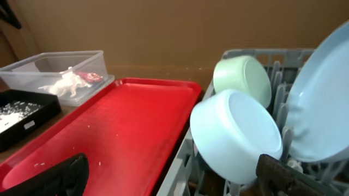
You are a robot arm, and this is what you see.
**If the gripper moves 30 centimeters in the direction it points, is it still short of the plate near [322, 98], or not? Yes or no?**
no

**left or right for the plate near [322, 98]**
right

